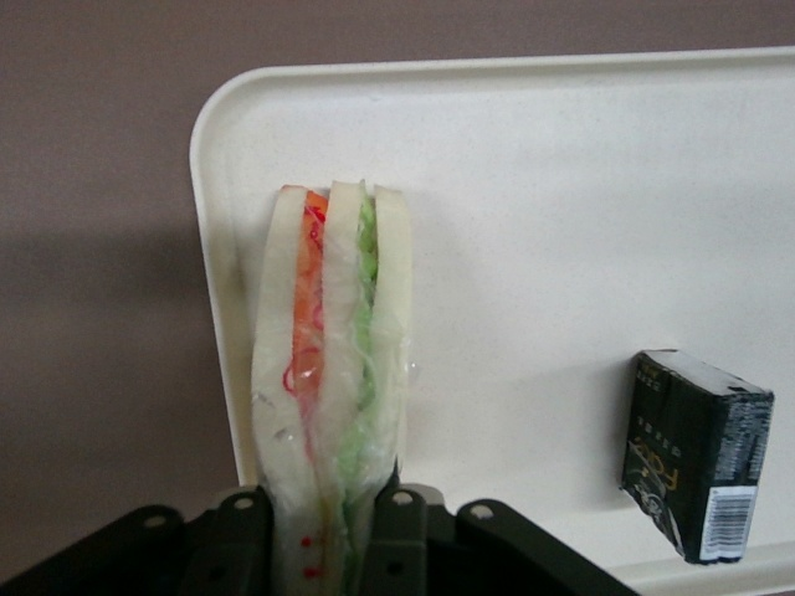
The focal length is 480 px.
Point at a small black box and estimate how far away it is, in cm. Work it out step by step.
Location: (696, 453)
Endpoints: (677, 551), (707, 365)
Apparent size = √((707 − 677)² + (551 − 365)²) = 188 px
Real size ≈ 7.7 cm
Distance from the camera = focal length × real size / apparent size = 480 × 7.7 / 188 = 19.7 cm
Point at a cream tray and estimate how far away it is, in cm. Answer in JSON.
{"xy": [547, 224], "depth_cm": 21.1}
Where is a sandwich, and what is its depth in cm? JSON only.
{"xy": [329, 373], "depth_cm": 12.5}
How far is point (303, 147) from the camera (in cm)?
19.5
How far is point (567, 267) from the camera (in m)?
0.216
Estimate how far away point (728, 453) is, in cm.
17.9
